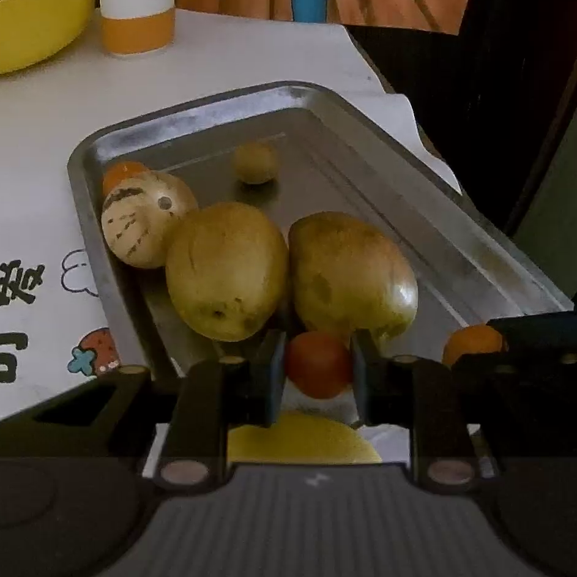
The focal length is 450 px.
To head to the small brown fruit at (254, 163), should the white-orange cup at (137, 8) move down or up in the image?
down
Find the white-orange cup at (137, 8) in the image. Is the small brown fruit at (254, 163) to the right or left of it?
right
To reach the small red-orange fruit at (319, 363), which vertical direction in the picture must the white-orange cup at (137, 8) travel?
down
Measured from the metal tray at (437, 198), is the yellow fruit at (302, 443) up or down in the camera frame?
down
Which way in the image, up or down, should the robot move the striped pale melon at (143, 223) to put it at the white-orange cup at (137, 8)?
up
